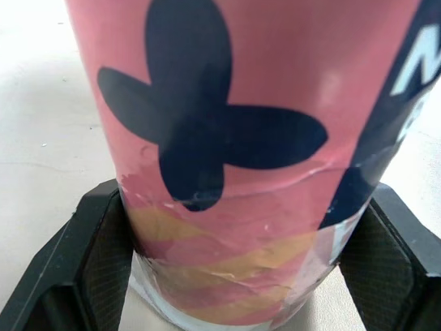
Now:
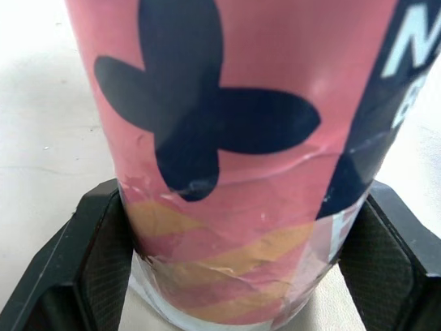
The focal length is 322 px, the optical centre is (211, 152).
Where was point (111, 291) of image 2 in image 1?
on the gripper
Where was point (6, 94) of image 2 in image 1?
[6, 92]
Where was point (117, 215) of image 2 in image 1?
on the gripper
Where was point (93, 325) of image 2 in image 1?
on the gripper
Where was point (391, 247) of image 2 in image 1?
on the gripper
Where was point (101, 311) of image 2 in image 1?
on the gripper
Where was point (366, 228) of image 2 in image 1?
on the gripper
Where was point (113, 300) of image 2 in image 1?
on the gripper
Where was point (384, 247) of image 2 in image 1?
on the gripper
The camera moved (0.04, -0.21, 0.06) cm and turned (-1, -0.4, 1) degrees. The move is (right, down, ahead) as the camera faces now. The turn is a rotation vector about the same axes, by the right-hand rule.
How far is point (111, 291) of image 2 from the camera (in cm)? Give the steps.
In image 1: it moves with the camera, so can't triangulate
Estimated depth ≈ 7.0 cm
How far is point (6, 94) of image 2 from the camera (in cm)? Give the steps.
In image 1: (6, 92)
Lens distortion: small
Corrected for the turn = (6, 92) rotated by (1, 0.4, -1) degrees = (7, 90)
Shift in y = 90 − 94 = -4 px, too small to triangulate
Estimated depth ≈ 16.1 cm
